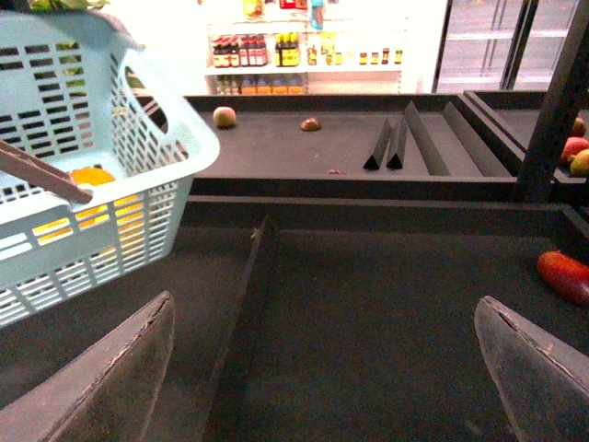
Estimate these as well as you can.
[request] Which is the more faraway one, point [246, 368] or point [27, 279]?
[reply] Point [246, 368] sits farther back.
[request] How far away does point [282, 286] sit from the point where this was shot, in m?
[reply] Estimated at 0.682 metres.
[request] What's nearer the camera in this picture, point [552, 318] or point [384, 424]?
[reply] Point [384, 424].
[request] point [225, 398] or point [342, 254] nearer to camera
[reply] Should be point [225, 398].
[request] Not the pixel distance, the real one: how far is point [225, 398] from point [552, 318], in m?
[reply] About 0.533 metres apart.
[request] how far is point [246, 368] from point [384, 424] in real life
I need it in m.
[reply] About 0.203 metres, straight-line.
